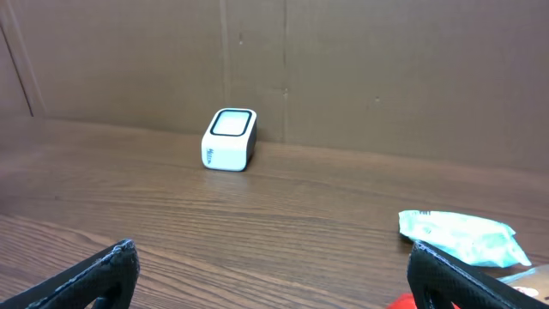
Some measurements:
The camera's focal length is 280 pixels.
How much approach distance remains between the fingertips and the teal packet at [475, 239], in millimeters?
The gripper's remaining advance to be level with the teal packet at [475, 239] is 184 mm.
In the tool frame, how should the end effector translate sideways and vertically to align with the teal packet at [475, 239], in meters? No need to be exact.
To line the gripper up with the teal packet at [475, 239] in its own frame, it should move 0.24 m right and 0.16 m down.
